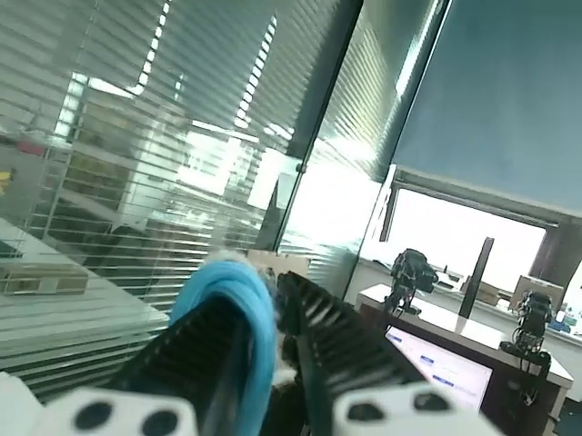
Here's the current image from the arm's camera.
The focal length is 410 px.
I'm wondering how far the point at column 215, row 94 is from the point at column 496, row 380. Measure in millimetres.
1095 mm
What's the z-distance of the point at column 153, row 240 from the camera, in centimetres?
90.9 cm
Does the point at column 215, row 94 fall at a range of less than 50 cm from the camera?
no
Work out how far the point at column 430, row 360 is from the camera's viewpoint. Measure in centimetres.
126.3 cm
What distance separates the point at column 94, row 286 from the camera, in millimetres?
824 mm
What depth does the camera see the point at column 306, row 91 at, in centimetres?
118.0 cm
